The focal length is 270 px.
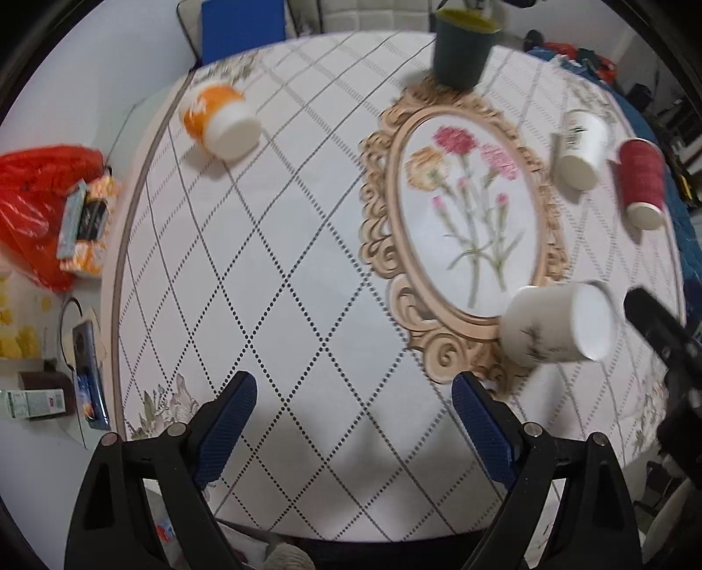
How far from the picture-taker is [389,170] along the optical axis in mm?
249

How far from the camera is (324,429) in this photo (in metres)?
0.216

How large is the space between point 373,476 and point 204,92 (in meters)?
0.435

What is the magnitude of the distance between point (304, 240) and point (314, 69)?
0.929 ft

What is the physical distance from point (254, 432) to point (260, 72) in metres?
0.489

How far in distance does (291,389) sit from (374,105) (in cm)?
32.9

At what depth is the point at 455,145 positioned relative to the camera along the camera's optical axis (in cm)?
24.9

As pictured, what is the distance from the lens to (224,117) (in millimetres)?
211

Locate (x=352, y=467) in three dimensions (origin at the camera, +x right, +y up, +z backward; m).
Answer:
(0.002, -0.158, -0.208)

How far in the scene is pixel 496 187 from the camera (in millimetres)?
239

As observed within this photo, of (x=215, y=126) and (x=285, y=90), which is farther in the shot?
(x=285, y=90)

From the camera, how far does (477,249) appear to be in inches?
9.12

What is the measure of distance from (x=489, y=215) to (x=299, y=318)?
211mm

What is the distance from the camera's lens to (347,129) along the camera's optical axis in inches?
10.34

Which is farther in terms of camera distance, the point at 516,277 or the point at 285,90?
the point at 285,90

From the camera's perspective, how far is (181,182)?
0.881 ft

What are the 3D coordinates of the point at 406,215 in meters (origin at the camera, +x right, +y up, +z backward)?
(0.052, 0.075, -0.242)

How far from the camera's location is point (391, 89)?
0.270 m

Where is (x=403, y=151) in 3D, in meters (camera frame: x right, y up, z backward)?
(0.056, 0.151, -0.250)

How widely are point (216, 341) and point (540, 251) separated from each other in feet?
1.118
